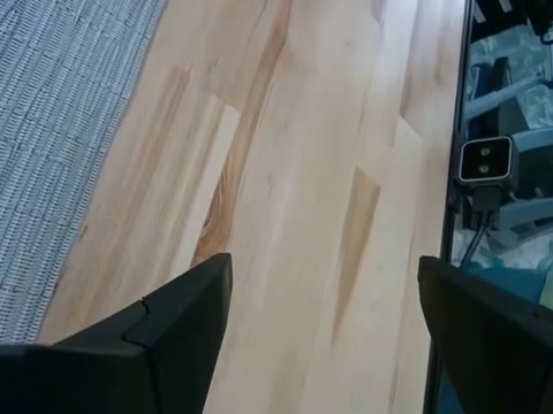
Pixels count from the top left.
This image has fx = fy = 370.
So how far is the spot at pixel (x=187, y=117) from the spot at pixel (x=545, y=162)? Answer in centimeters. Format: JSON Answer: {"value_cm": 139.3}
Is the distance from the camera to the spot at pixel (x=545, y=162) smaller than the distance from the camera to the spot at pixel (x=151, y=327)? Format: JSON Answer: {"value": false}
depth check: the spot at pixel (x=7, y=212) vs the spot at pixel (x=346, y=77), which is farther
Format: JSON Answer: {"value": "spot at pixel (x=346, y=77)"}
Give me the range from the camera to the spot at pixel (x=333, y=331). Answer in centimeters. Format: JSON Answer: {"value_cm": 22.4}
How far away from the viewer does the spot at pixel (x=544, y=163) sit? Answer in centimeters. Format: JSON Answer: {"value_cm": 118.8}
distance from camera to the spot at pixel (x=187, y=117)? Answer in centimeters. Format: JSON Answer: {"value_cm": 17.2}
